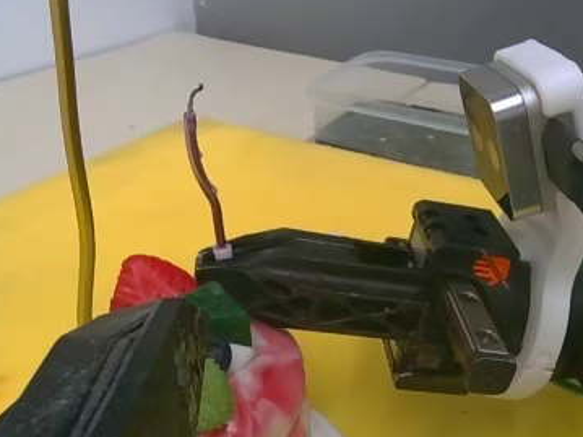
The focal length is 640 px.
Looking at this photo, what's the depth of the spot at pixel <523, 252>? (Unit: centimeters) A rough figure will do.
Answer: I'd say 20 cm.
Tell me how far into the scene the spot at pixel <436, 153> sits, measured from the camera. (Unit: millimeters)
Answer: Approximately 493 mm.
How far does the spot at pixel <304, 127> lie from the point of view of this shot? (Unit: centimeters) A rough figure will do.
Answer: Its depth is about 59 cm.
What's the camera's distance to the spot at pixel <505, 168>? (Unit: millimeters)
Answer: Roughly 172 mm from the viewpoint.
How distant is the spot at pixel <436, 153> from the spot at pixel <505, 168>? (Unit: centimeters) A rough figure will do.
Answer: Close to 33 cm.
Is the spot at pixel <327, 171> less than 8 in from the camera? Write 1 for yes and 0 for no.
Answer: 0
